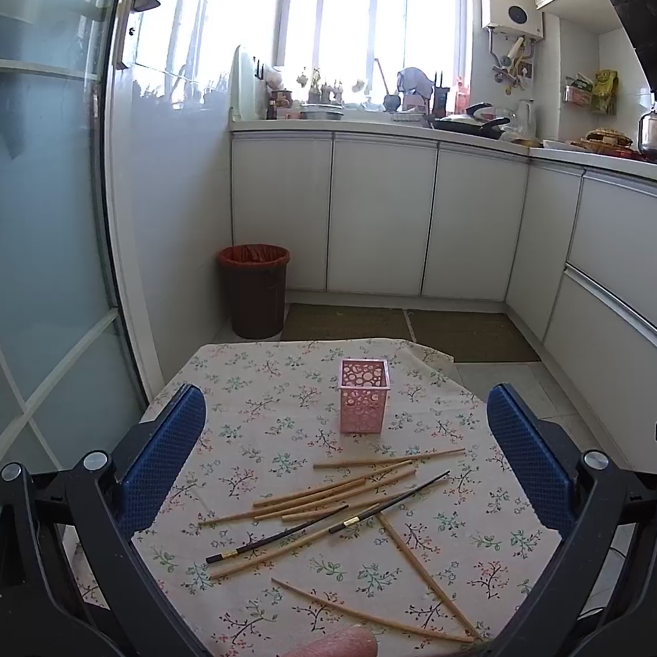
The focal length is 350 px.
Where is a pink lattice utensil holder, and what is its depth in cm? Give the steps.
Pixel: (362, 377)
Edges: (364, 359), (364, 433)
Apparent size = 433 − 359 = 74 px
Actual size ≈ 12.2 cm
Depth = focal length × actual size ÷ apparent size = 350 × 12.2 ÷ 74 = 57.7 cm
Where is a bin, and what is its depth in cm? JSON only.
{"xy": [252, 267], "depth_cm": 112.9}
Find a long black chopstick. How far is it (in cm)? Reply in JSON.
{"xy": [252, 545], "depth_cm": 33.1}
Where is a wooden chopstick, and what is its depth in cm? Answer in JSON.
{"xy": [403, 459], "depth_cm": 48.7}
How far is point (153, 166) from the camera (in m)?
0.710
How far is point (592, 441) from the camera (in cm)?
79.3
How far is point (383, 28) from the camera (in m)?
1.592
